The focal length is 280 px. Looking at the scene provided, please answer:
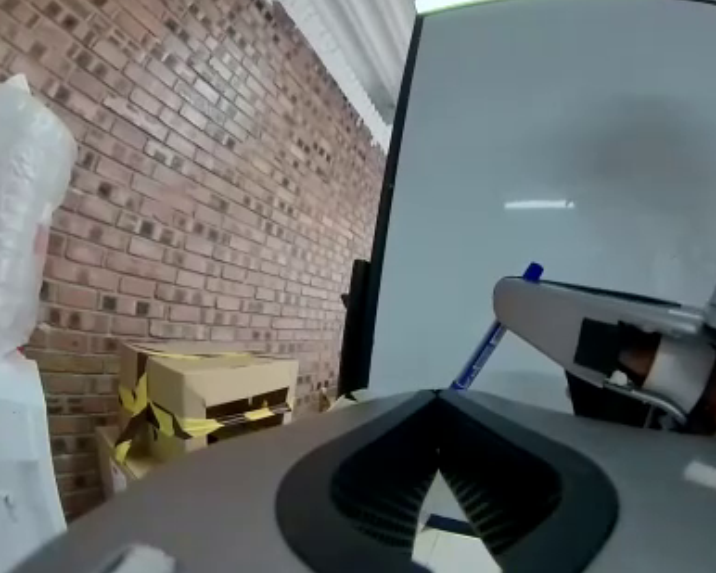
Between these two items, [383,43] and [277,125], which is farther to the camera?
[383,43]

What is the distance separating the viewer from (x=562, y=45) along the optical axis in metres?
0.271

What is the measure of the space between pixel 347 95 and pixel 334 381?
1886mm

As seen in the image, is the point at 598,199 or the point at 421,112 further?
the point at 421,112

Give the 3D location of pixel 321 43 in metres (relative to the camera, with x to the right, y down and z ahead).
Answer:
(-0.294, -1.423, 1.356)

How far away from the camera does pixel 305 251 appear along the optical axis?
151.7 centimetres

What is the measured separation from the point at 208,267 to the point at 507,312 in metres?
1.117

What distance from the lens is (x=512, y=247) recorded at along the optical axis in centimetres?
28.7

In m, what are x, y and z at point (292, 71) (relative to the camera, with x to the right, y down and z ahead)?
(-0.391, -1.079, 1.229)

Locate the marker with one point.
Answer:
[485,342]

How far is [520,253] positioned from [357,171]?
1.807 meters

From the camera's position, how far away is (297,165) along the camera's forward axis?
1.401 metres

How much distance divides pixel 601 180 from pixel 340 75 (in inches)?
74.21

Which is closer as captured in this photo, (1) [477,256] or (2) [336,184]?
(1) [477,256]

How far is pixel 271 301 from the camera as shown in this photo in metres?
1.336

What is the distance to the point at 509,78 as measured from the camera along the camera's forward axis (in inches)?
12.42

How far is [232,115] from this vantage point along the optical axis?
1020 mm

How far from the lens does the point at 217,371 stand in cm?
58.9
